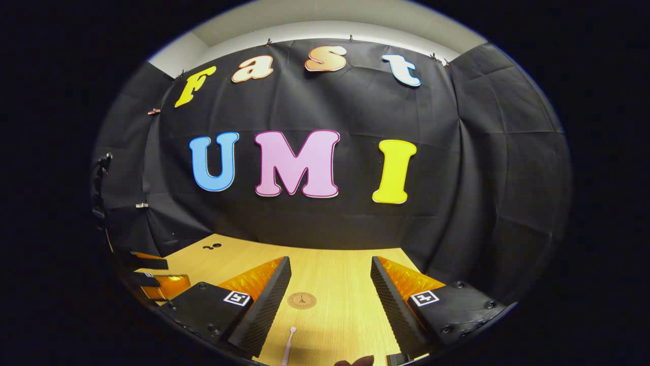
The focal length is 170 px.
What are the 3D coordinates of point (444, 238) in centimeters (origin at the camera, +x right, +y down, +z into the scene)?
(61.0, 29.5, 64.6)

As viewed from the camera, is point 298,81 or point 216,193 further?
point 216,193

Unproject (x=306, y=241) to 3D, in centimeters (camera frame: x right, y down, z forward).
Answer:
(-9.3, 29.4, 74.6)

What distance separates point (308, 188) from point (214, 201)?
50.9 centimetres

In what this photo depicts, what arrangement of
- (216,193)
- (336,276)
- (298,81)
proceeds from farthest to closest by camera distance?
1. (216,193)
2. (298,81)
3. (336,276)

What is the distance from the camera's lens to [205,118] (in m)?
0.575

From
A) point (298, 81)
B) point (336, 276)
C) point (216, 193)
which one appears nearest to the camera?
point (336, 276)

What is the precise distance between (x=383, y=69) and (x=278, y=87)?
0.522 m

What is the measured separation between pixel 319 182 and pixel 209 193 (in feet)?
1.861

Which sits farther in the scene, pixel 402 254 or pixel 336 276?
pixel 402 254

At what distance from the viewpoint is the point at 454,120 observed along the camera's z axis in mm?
592

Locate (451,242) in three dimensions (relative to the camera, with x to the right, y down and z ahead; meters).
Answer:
(0.643, 0.320, 0.612)

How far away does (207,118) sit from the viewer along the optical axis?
57.9 cm

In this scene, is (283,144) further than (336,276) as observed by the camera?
Yes

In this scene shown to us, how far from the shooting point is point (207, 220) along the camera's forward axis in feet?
2.390

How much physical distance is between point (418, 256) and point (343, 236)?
1.490 feet

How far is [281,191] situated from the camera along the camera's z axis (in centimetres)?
68.2

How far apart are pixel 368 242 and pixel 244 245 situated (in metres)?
0.627

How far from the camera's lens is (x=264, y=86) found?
0.578 m

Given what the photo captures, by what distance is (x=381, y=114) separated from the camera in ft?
1.997

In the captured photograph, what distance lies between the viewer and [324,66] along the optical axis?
0.572 m

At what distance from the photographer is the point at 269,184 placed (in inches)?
26.41

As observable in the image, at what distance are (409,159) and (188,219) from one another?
4.048ft
